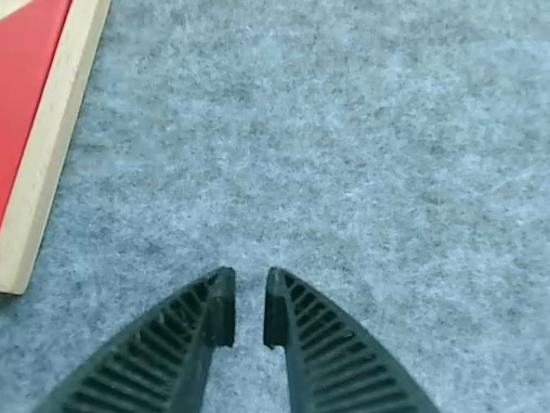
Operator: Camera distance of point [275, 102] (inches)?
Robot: approx. 6.6in
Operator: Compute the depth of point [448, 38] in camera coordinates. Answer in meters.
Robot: approx. 0.174m
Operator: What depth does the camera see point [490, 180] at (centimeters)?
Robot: approx. 15.9cm
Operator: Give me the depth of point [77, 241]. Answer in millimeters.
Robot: approx. 157mm
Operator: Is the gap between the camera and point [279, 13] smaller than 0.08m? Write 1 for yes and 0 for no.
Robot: 0
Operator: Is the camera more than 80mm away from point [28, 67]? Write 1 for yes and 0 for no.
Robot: 1
